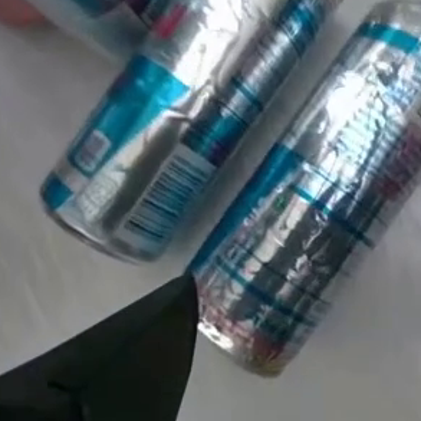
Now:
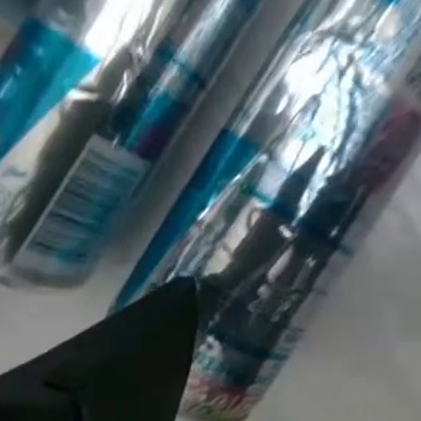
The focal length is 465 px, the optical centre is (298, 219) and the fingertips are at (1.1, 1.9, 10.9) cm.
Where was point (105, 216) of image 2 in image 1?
[180, 205]
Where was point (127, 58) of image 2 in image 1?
[206, 87]
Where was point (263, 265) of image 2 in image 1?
[302, 246]
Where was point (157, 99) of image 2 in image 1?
[226, 119]
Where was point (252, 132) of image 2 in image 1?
[297, 147]
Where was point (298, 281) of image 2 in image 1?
[328, 262]
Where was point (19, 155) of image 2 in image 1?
[124, 156]
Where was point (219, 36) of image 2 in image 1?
[275, 72]
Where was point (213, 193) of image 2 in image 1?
[265, 191]
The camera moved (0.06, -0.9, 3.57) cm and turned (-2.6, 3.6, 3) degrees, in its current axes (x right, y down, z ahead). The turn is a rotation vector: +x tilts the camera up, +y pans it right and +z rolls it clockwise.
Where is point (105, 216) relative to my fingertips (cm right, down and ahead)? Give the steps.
In image 1: (180, 205)
Lens distortion: small
Without the rotation = (180, 205) rotated by (2.6, -3.6, -3) degrees = (147, 190)
Shift in x = 147 - 105 = 42 px
Pixels from centre = 147 - 298 = -151 px
Depth = (focal length × move right - pixels from centre × move ahead) / shift = (465 × 0.06 - (-151) × 3.57) / 42 = (27.9 - (-539.07)) / 42 = 566.97 / 42 = 13.5 cm
Right of the camera = (x - centre x) × depth / focal length = (105 - 298) × 13.5 / 465 = -5.6 cm
Down from the camera = (y - centre y) × depth / focal length = (216 - 219) × 13.5 / 465 = -0.1 cm
From the fingertips = (right, down, depth) - fingertips = (-5.6, -0.1, 13.5) - (1.1, 1.9, 10.9) = (-6.7, -2.0, 2.6) cm
Would closing now pinch that exact spot? no
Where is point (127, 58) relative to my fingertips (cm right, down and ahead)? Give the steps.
In image 1: (206, 87)
Lens distortion: small
Without the rotation = (206, 87) rotated by (2.6, -3.6, -3) degrees = (166, 68)
Shift in x = 166 - 127 = 39 px
Pixels from centre = 166 - 298 = -132 px
Depth = (focal length × move right - pixels from centre × move ahead) / shift = (465 × 0.06 - (-132) × 3.57) / 39 = (27.9 - (-471.24)) / 39 = 499.14 / 39 = 12.8 cm
Right of the camera = (x - centre x) × depth / focal length = (127 - 298) × 12.8 / 465 = -4.7 cm
Down from the camera = (y - centre y) × depth / focal length = (58 - 219) × 12.8 / 465 = -4.4 cm
From the fingertips = (right, down, depth) - fingertips = (-4.7, -4.4, 12.8) - (1.1, 1.9, 10.9) = (-5.8, -6.3, 1.9) cm
Would closing now pinch that exact spot? no
